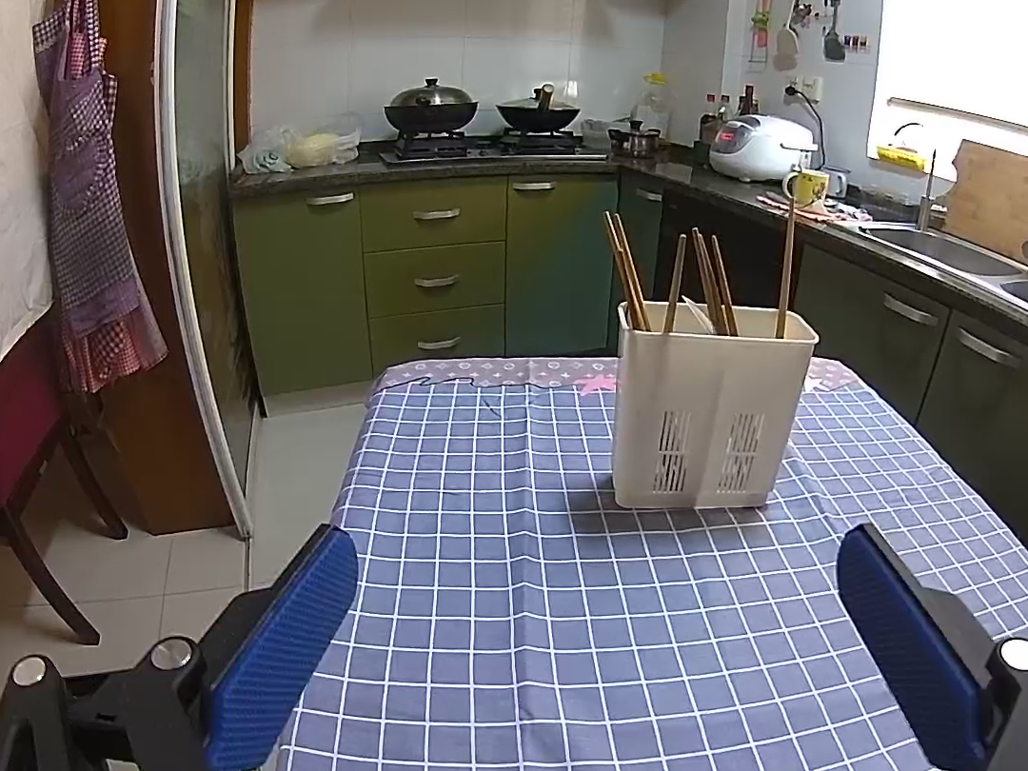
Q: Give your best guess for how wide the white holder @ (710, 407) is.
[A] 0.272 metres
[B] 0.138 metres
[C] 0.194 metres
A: [B] 0.138 metres
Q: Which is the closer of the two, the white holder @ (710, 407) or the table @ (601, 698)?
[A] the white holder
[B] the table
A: [B] the table
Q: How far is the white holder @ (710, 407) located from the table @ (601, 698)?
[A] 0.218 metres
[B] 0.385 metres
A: [A] 0.218 metres
